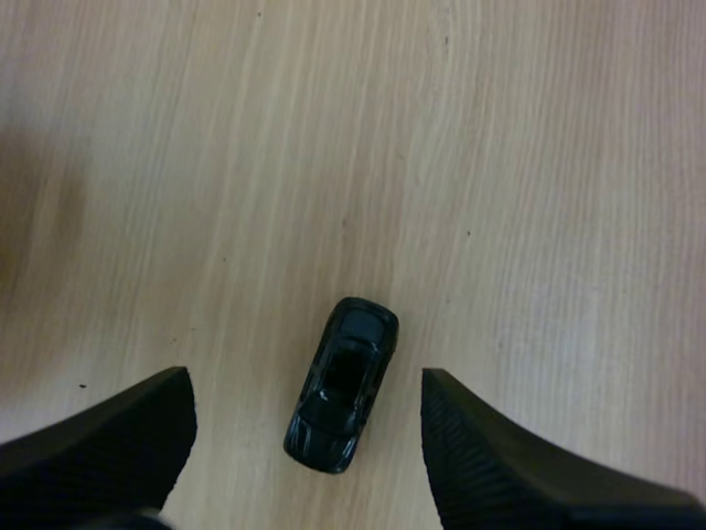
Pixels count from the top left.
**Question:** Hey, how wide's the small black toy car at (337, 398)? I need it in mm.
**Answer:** The width across the small black toy car at (337, 398) works out to 26 mm.

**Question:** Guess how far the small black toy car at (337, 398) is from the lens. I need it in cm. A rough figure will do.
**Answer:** The estimated depth of the small black toy car at (337, 398) from the camera is 16 cm.

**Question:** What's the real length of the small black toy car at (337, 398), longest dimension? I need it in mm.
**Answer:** Based on the photo, the length of the small black toy car at (337, 398) is estimated at 67 mm.

